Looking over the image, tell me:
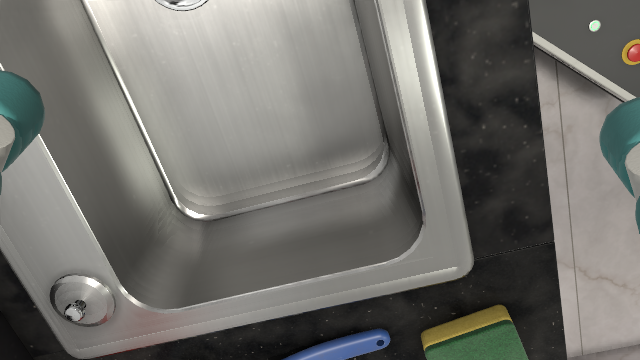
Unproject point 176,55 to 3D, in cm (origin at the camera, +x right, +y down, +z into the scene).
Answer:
(-16.9, -14.7, 60.3)

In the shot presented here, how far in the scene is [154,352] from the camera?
0.57m

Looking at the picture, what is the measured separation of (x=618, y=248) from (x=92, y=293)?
140.9cm

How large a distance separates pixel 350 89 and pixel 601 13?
60.7 cm

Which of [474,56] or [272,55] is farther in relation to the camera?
[272,55]

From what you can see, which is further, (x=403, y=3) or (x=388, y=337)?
(x=388, y=337)

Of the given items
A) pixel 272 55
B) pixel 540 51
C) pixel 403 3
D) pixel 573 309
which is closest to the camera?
pixel 403 3

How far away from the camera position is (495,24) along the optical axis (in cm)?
41.9

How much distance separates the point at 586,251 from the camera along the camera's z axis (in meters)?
1.44

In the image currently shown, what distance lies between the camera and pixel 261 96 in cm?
62.2

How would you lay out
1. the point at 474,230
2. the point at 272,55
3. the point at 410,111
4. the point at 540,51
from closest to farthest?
the point at 410,111, the point at 474,230, the point at 272,55, the point at 540,51

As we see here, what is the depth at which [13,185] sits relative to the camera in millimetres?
486

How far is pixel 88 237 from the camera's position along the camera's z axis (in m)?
0.51

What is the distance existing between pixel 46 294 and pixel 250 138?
11.24 inches

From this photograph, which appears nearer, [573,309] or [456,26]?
[456,26]

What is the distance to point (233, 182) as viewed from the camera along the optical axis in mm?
672

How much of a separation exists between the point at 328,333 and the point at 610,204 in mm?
1133

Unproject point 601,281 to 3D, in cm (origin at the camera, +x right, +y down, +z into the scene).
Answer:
(81.7, 29.5, 148.6)

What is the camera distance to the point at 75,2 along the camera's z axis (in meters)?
0.57

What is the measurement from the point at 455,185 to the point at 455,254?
0.08 metres

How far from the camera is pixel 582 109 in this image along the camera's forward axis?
127.0 centimetres

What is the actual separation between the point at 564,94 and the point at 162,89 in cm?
101.8

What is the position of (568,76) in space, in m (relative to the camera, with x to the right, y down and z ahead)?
(0.600, -0.250, 1.236)
